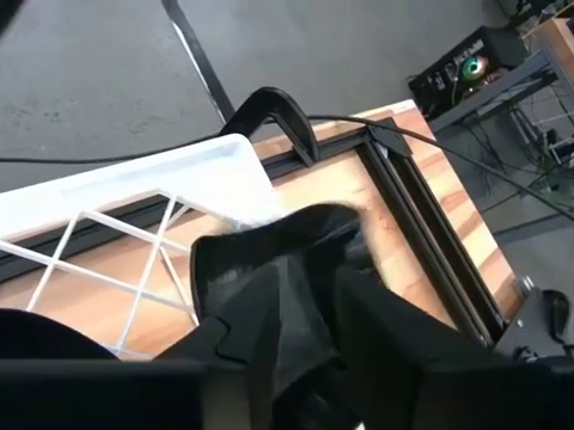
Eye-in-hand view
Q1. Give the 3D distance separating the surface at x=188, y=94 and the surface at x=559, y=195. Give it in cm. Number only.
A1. 205

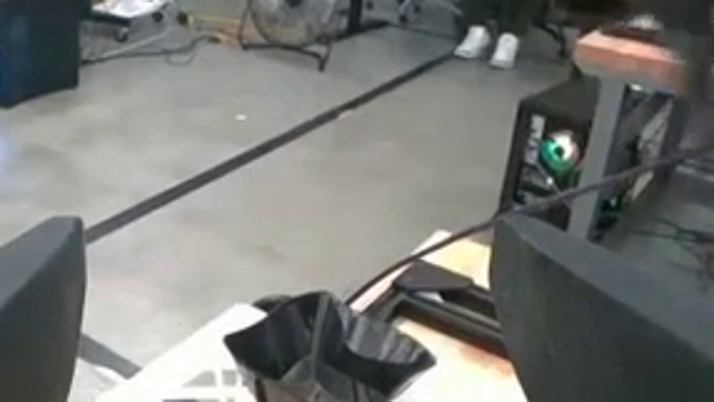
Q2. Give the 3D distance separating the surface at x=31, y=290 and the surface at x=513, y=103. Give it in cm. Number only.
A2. 410

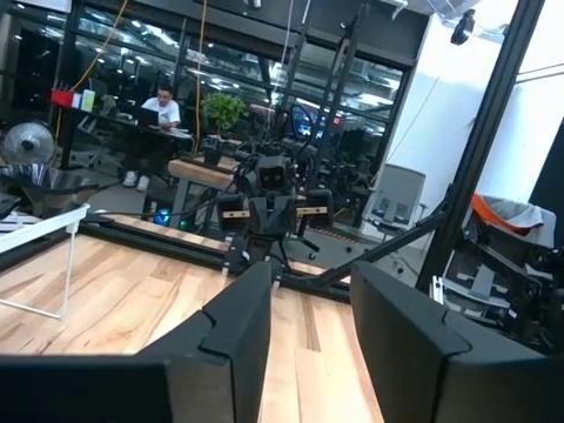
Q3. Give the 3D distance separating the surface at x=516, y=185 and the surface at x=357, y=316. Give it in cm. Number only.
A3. 454

